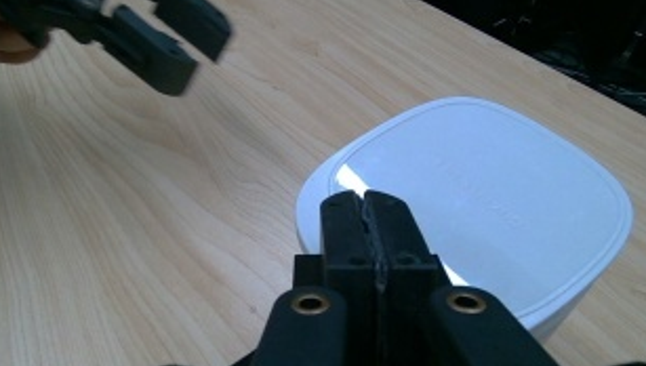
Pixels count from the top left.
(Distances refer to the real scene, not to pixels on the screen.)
1. how far between the point at (289, 22) and the point at (38, 209)
Answer in a sentence.
My estimate is 12.0 inches.
2. Depth-wise, which is further back, the point at (392, 327) or the point at (613, 354)? Answer in a sentence.
The more distant is the point at (613, 354).
3. Is the point at (38, 209) in front of the point at (268, 135), as seen from the camera? (Y/N)
Y
4. Would you say the point at (590, 62) lies more than 100 inches from where the camera is? (Y/N)
N
5. what depth is the point at (289, 22) at
Answer in a sentence.
I'd estimate 18.7 inches.
6. What's the z-distance of the point at (123, 51) from the camera? Tell me briefly.
About 7.9 inches from the camera.
